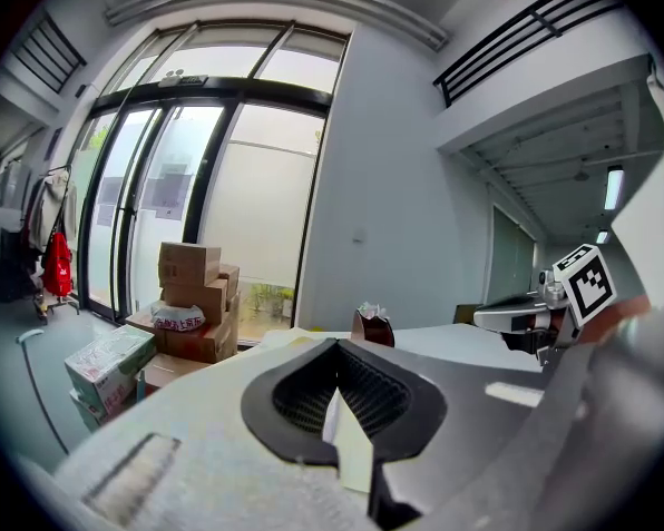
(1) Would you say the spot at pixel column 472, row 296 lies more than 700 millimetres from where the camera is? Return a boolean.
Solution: True
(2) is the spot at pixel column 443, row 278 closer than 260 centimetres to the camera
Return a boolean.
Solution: True
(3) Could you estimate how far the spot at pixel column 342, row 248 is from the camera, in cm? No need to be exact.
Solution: Roughly 121 centimetres
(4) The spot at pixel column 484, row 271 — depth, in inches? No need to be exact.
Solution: Roughly 68 inches
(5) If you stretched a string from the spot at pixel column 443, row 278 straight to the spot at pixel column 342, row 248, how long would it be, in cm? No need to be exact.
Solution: Roughly 112 centimetres
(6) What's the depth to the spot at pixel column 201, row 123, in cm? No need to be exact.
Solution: Roughly 106 centimetres
